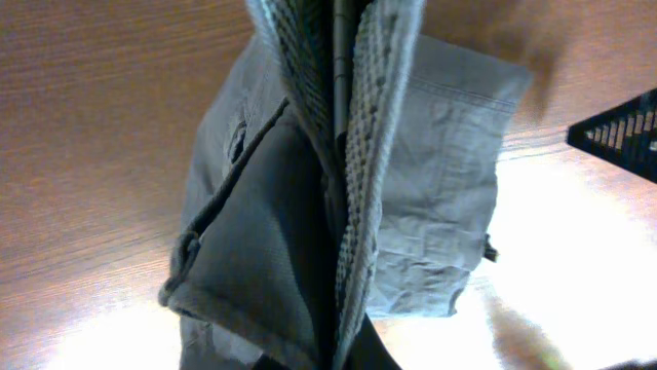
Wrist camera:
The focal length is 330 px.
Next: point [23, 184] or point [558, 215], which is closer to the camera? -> Point [23, 184].
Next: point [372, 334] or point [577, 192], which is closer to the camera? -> Point [372, 334].
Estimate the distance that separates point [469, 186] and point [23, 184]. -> 43.4 cm.
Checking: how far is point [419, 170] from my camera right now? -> 33.4 cm.
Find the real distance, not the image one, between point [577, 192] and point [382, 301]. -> 24.8 cm.
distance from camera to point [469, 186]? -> 34.3 cm.
